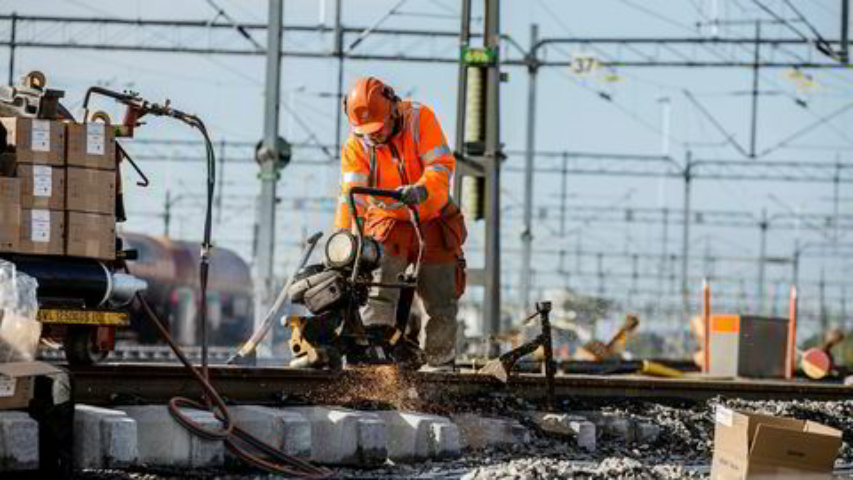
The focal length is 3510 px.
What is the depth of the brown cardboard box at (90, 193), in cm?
1989.1
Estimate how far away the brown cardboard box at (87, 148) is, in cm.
1985.9
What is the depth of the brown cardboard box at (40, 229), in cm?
1934.4
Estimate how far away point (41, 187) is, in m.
19.39
